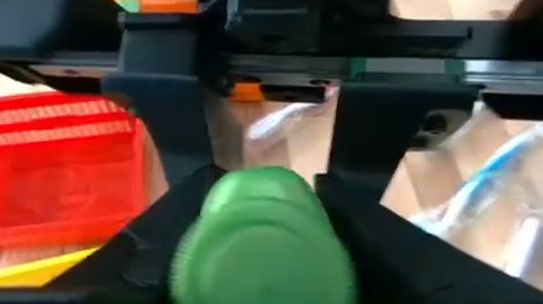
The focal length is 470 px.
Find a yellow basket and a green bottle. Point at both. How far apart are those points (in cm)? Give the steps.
Yellow basket: pixel (26, 270), depth ≈ 27.7 cm
Green bottle: pixel (262, 266), depth ≈ 6.4 cm
Difference across the image ≈ 14.0 cm
Depth difference = 27.7 - 6.4 = 21.3 cm
Straight-line distance = sqrt(difference across the image^2 + depth difference^2) = sqrt(14.0^2 + 21.3^2) = 25.5 cm
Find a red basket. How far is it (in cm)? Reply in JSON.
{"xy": [36, 183], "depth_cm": 37.3}
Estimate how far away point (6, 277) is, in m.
0.277
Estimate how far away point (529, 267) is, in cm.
31.7
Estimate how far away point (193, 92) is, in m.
0.122
